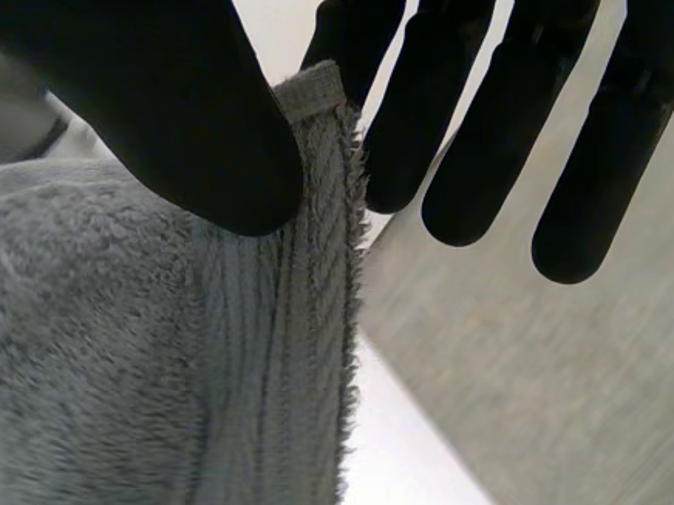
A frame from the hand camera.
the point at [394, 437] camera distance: 731 mm
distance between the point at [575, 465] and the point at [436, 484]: 177 mm
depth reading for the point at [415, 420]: 781 mm
